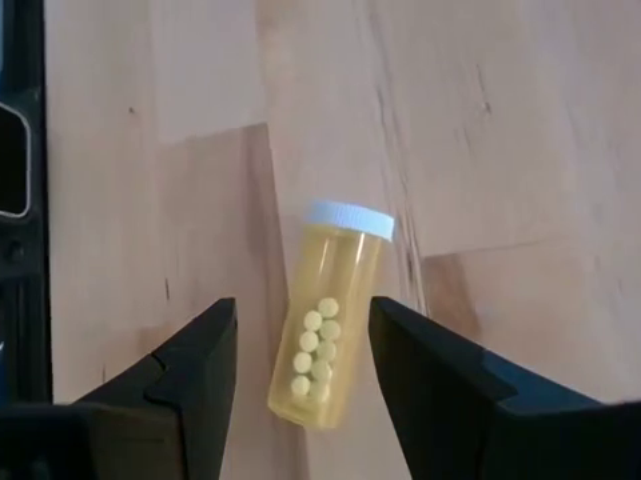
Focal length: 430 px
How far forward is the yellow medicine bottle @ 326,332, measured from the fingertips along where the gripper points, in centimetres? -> Roughly 2.2 cm.
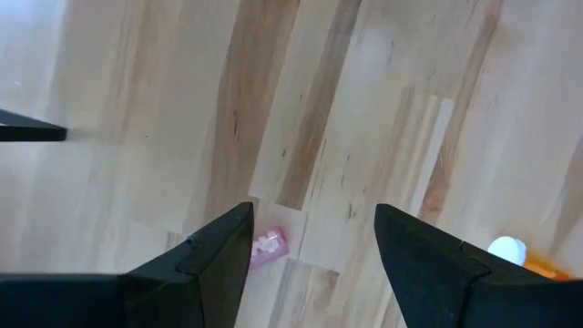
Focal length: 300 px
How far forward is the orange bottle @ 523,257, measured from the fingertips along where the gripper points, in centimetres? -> Roughly 8.7 cm.
